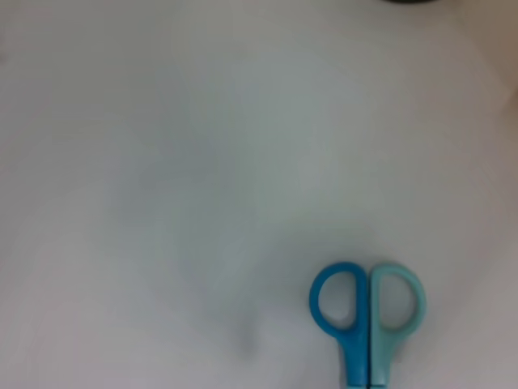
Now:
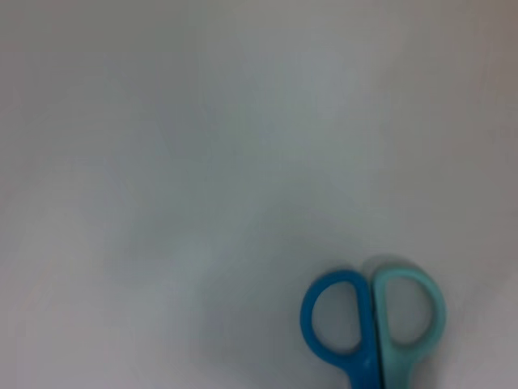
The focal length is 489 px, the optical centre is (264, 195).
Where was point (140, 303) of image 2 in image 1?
[157, 299]
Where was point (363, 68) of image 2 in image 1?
[327, 107]
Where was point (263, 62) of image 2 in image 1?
[249, 105]
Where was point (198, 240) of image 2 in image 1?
[202, 247]
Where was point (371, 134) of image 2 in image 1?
[336, 158]
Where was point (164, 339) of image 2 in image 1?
[177, 328]
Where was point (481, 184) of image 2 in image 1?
[425, 195]
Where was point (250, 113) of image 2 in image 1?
[240, 145]
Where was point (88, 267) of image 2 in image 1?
[115, 272]
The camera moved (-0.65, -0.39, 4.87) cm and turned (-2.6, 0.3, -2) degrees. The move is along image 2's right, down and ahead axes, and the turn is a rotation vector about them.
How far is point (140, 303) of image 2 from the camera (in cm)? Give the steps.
Same point in image 1: (157, 299)
Lens distortion: small
Without the rotation = (157, 299) rotated by (2.6, -0.3, 2) degrees = (152, 272)
Shift in y = 272 - 303 = -31 px
Pixels from centre = 272 - 195 = 77 px
Depth = (focal length · move down - pixels from centre · move ahead) / shift = (489 · (-0.39) - 77 · 4.87) / (-31) = (-190.71 - 374.99) / (-31) = -565.7 / (-31) = 18.2 cm
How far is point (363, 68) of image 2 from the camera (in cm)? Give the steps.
Same point in image 1: (327, 107)
Lens distortion: small
Without the rotation = (327, 107) rotated by (2.6, -0.3, 2) degrees = (328, 86)
Shift in x = 328 - 363 = -35 px
Pixels from centre = 328 - 264 = 64 px
Depth = (focal length · move right - pixels from centre · move ahead) / shift = (489 · (-0.65) - 64 · 4.87) / (-35) = (-317.85 - 311.68) / (-35) = -629.53 / (-35) = 18.0 cm
